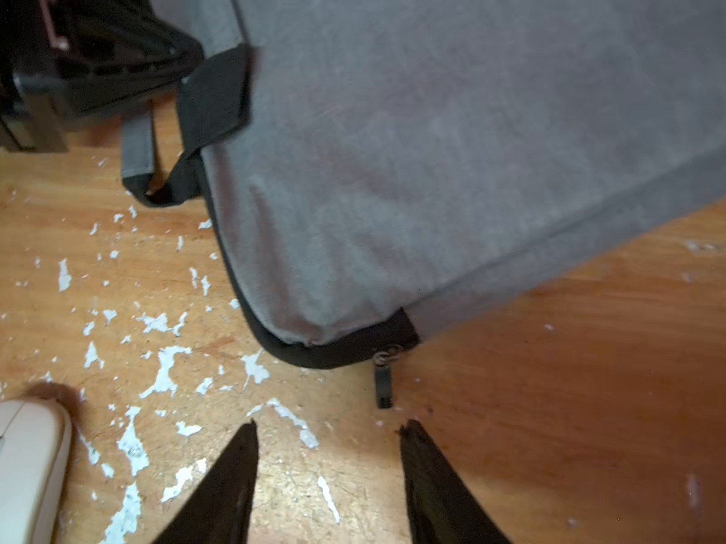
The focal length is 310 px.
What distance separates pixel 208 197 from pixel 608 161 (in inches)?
6.72

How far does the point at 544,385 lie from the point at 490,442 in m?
0.034

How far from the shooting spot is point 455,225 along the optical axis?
127 mm

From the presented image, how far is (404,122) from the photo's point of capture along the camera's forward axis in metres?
0.135

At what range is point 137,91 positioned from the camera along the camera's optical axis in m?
0.153

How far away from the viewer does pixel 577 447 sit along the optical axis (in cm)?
14.2

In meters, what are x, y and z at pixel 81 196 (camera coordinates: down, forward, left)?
(-0.048, 0.190, 0.192)

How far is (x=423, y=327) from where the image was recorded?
13.1 centimetres

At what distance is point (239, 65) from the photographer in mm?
147

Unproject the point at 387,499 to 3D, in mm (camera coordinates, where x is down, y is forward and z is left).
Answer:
(98, 143, -11)

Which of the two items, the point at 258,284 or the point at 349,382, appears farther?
the point at 349,382

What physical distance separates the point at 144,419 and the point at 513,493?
187mm

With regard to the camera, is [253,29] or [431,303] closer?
[431,303]

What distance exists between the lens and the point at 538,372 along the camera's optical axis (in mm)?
149

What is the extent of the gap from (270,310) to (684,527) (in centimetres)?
18.4

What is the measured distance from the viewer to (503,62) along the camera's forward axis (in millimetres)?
137

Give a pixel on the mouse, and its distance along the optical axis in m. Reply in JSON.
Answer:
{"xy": [3, 471], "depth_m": 0.137}

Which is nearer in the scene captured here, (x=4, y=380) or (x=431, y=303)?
(x=431, y=303)
